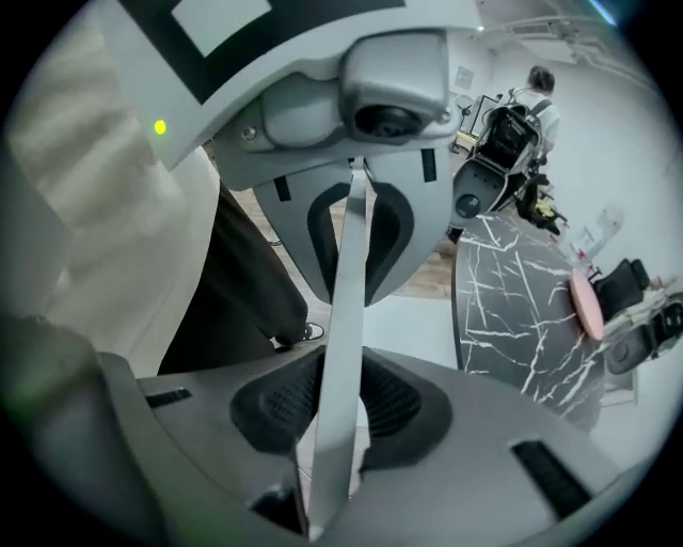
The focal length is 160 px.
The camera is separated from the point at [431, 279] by 1.06 m.
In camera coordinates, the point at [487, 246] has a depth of 0.30 m.
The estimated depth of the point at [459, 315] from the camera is 0.21 m.
